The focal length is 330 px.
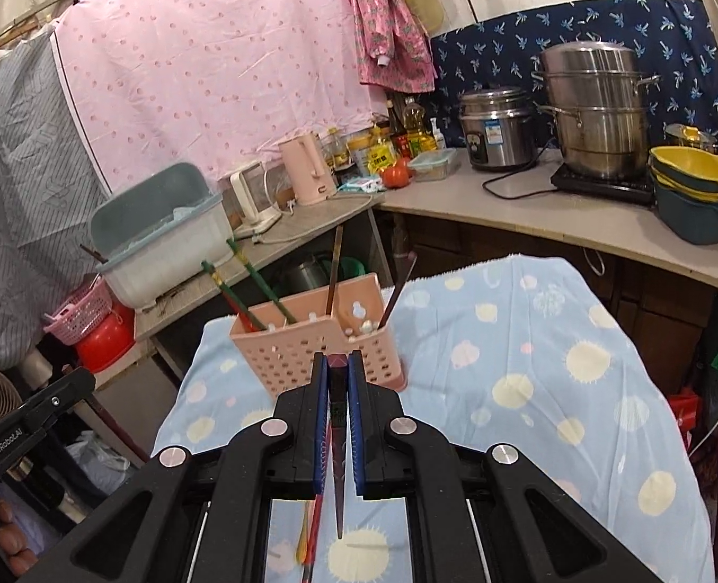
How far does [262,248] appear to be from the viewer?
0.89m

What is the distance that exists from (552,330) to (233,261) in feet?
2.58

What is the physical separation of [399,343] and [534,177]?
0.70 meters

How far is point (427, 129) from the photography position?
1.19m

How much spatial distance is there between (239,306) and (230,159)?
32.57 inches

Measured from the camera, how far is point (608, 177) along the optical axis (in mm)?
577

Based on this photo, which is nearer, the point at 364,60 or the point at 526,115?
the point at 526,115

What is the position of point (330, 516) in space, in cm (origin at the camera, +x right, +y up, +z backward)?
(-2.6, -23.9, -29.0)

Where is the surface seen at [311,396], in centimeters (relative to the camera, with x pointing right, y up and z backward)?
(-1.3, -3.1, -9.1)

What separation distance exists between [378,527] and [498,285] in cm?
39.0

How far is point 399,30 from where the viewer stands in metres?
1.00

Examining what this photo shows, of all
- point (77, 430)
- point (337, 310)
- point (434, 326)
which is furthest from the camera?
point (77, 430)

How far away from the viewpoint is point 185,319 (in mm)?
797

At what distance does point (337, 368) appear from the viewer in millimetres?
111

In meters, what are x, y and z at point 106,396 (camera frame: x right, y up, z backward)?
(-0.692, -0.300, -0.680)

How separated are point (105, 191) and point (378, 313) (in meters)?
0.98

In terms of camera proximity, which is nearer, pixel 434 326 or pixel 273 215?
pixel 434 326

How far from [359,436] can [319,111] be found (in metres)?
1.34

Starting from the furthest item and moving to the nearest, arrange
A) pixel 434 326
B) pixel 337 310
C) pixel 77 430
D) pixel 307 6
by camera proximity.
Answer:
pixel 307 6
pixel 77 430
pixel 434 326
pixel 337 310

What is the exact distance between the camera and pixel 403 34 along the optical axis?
39.85 inches

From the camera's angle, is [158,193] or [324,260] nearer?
[158,193]

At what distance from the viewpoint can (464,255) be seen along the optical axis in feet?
3.23

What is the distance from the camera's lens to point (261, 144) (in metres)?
1.07
